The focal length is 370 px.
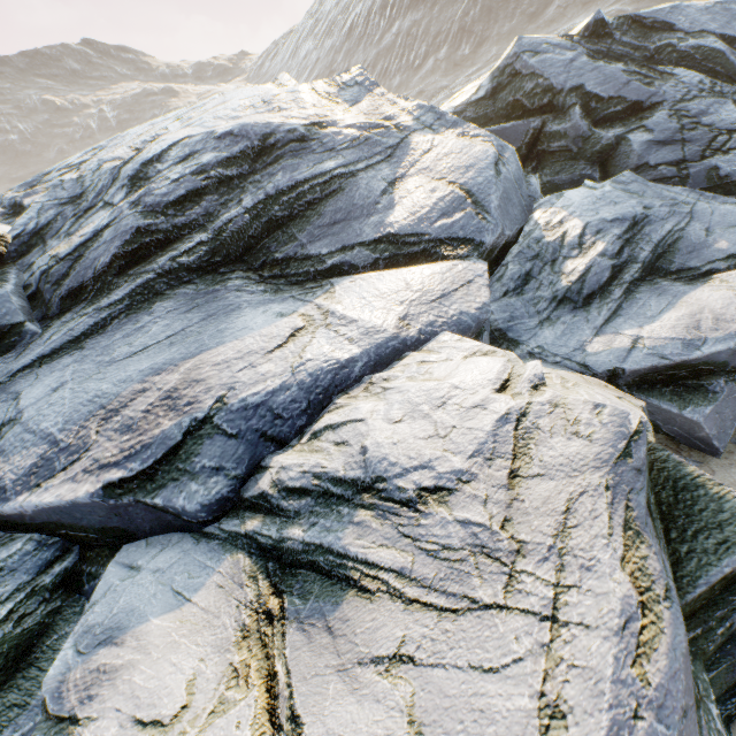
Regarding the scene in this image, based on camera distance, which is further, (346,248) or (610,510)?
(346,248)

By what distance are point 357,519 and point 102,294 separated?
8.13 meters

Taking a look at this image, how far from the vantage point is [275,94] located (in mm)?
11805

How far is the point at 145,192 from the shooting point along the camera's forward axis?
8828mm

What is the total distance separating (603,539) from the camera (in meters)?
2.89

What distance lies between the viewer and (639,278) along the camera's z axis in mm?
8164

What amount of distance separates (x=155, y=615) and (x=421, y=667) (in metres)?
3.16

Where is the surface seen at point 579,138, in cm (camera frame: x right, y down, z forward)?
(725, -788, 1264)

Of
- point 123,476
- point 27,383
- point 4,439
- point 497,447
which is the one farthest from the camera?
point 27,383

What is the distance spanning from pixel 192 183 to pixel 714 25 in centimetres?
1768

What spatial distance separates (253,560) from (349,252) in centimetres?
647

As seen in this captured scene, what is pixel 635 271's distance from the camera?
8.12 meters

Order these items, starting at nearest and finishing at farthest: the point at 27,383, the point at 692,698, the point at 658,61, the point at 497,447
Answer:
the point at 692,698, the point at 497,447, the point at 27,383, the point at 658,61

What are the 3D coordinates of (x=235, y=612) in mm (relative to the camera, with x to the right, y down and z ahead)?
(-1433, 2637, 3971)

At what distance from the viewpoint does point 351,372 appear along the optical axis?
18.9 feet

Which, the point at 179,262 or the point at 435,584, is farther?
the point at 179,262

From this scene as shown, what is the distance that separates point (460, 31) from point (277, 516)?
83.0 metres

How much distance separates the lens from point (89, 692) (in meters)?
3.62

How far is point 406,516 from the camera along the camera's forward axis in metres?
3.65

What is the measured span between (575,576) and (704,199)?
10.8m

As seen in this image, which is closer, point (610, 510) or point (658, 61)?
point (610, 510)

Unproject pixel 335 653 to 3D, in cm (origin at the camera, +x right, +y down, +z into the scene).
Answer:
(-29, 251, 323)

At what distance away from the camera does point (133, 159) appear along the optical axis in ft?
33.3
